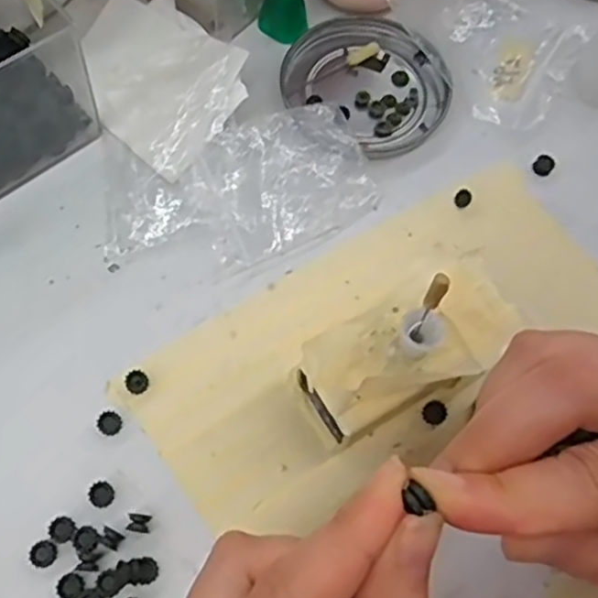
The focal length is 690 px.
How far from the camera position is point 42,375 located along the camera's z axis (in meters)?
0.268

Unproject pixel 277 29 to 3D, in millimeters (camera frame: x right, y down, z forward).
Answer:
(-10, -134, 333)

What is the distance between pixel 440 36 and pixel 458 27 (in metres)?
0.012

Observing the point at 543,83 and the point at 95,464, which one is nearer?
the point at 95,464

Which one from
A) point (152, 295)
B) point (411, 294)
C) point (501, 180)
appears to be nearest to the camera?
point (411, 294)

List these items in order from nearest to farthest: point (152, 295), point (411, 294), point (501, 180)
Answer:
point (411, 294), point (152, 295), point (501, 180)

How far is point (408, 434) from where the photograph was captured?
27.2cm

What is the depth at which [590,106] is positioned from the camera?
13.41 inches

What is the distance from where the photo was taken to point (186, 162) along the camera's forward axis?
0.289m

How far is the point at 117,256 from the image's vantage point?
28.9cm

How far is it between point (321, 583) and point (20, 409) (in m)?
0.153

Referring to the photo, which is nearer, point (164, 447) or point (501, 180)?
point (164, 447)

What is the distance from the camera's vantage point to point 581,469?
0.175m

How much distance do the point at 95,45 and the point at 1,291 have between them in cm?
12.9

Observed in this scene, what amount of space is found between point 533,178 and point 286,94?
0.394 ft

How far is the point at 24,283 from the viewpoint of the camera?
28.3 cm

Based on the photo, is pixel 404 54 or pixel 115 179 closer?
pixel 115 179

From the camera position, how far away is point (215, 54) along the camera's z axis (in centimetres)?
30.1

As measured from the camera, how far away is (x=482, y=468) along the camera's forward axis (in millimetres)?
182

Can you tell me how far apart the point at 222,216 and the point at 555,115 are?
0.542 feet

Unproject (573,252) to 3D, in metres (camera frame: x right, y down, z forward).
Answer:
(0.119, -0.021, 0.306)

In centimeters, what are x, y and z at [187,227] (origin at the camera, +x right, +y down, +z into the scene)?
(-4.8, -3.1, 28.8)

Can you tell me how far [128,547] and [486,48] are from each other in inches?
11.06
